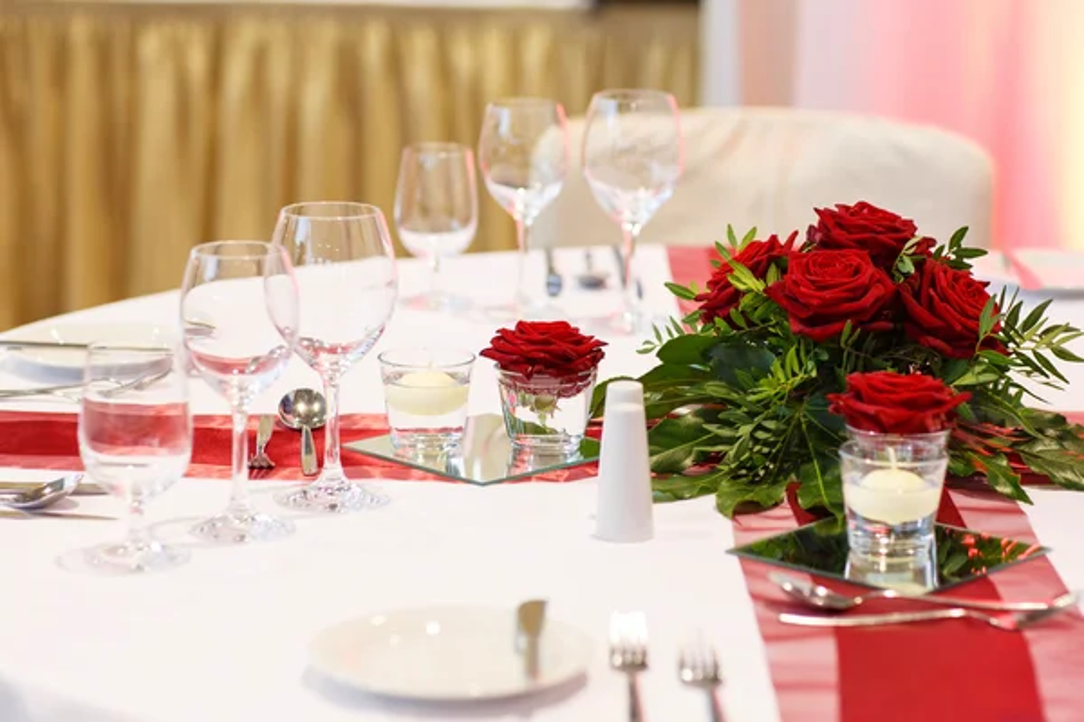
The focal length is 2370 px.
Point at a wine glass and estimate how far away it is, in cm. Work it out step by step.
Location: (336, 318)
Edge pixels: (333, 509), (340, 203)
Span in the image = √((340 − 333)² + (509 − 203)²) = 306 px
Real span ≈ 22.0 cm
Distance = focal length × real span / span in the image = 2370 × 22.0 / 306 = 170.4 cm
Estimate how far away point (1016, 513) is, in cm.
170.5
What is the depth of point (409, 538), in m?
1.636
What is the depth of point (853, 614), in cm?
148.2
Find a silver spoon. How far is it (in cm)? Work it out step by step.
Location: (851, 601)
Edge pixels: (768, 576), (1046, 605)
Span in the image = √((1046 − 768)² + (605 − 576)²) = 280 px
Real span ≈ 17.6 cm
Distance = focal length × real span / span in the image = 2370 × 17.6 / 280 = 149.0 cm
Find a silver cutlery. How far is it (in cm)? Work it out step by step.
Location: (938, 614)
Edge pixels: (783, 621), (1075, 603)
Span in the image = √((1075 − 783)² + (621 − 603)²) = 293 px
Real span ≈ 18.2 cm
Distance = focal length × real span / span in the image = 2370 × 18.2 / 293 = 147.2 cm
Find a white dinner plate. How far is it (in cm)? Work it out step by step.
Location: (447, 654)
Edge pixels: (309, 650), (588, 657)
Span in the image = √((588 − 309)² + (657 − 650)²) = 279 px
Real span ≈ 16.4 cm
Distance = focal length × real span / span in the image = 2370 × 16.4 / 279 = 139.3 cm
